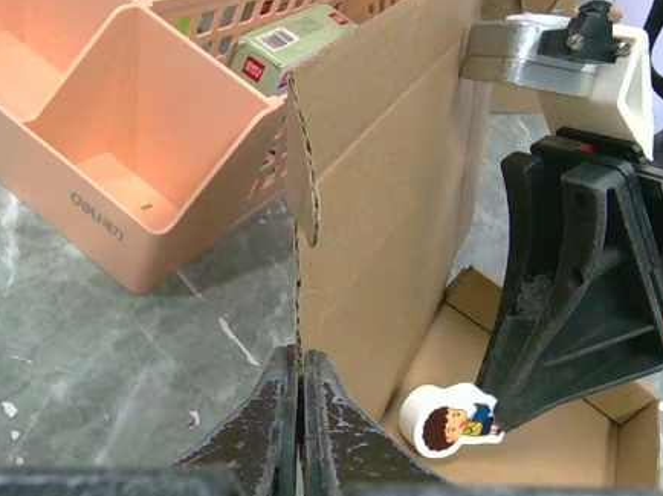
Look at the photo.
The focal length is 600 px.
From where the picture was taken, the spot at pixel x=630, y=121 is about 0.233 metres away.
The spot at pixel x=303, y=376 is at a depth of 0.122 metres.
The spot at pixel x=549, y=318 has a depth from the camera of 0.257 metres.
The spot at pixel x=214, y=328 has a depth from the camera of 0.282 metres.
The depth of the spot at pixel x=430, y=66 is 0.209 metres.
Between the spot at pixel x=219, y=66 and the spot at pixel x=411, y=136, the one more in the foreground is the spot at pixel x=411, y=136.
